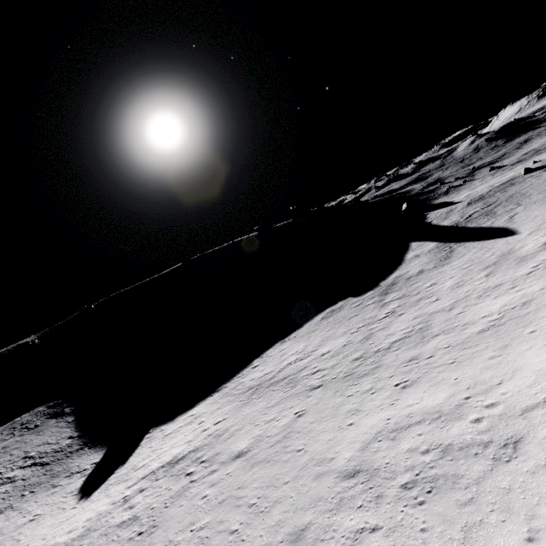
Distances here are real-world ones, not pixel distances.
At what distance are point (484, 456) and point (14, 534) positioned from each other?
109 ft

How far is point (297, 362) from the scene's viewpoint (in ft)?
87.3

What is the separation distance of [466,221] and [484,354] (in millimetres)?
35595

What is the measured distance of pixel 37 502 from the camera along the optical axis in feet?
82.5

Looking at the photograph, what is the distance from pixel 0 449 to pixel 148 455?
29.4m

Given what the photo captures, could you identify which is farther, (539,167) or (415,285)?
(539,167)

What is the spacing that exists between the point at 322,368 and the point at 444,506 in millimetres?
14265

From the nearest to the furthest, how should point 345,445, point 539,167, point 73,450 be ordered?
point 345,445
point 73,450
point 539,167

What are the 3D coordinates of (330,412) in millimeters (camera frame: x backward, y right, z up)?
(-15781, 3329, -8063)

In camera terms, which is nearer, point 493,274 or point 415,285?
point 493,274

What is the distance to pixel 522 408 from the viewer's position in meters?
9.79

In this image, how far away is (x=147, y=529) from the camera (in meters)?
14.3

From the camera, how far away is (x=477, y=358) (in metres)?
13.8

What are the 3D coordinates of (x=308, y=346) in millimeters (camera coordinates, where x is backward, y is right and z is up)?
(-29109, 3775, -7869)

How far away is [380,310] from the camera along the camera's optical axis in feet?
93.5

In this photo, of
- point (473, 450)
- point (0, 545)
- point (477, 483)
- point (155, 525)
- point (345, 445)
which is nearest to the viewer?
point (477, 483)

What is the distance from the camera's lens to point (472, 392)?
38.6ft

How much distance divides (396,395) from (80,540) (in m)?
21.1

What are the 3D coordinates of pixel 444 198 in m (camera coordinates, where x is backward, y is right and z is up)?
(-71.81, 45.22, 19.64)

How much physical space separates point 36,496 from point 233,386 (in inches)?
822

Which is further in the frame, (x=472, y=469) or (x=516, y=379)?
(x=516, y=379)

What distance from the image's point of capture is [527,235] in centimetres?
2684

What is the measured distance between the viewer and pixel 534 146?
78250 millimetres
